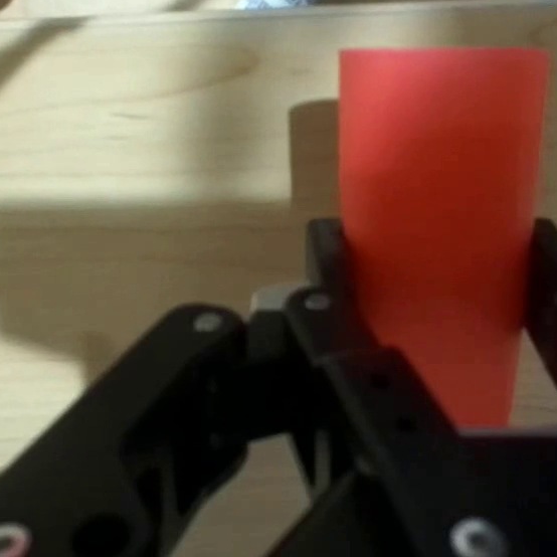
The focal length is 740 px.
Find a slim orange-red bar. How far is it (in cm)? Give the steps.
Location: (438, 106)
Opposite edges: (346, 236), (529, 238)
Size in the image = √((529 − 346)² + (238 − 236)²) = 183 px
True size ≈ 3.9 cm
Distance from the camera = focal length × true size ÷ size in the image = 740 × 3.9 ÷ 183 = 15.8 cm
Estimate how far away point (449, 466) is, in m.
0.080
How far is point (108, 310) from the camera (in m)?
0.233
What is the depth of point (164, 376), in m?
0.105
